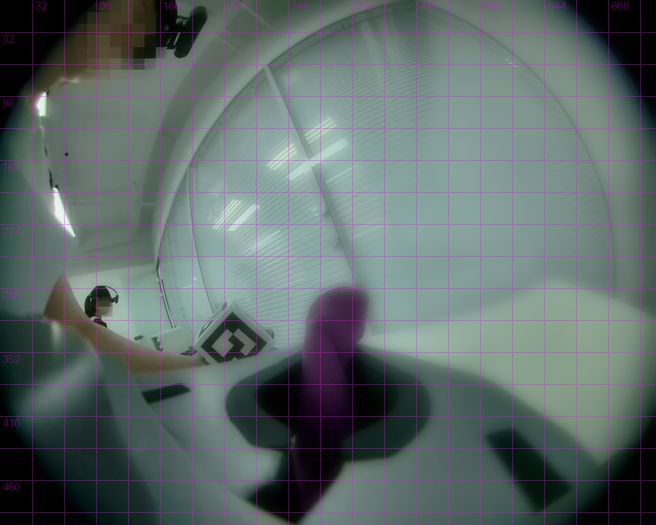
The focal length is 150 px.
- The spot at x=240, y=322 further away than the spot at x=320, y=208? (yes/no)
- No.
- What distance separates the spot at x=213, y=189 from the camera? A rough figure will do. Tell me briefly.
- 33in or so.
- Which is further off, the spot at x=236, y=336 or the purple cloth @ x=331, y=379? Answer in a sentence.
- My answer is the spot at x=236, y=336.
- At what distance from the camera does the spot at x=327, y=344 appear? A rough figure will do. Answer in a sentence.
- The camera is 3in from the spot at x=327, y=344.
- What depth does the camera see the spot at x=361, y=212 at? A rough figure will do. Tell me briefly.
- 18in, roughly.
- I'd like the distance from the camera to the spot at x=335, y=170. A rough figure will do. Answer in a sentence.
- The depth is 19in.
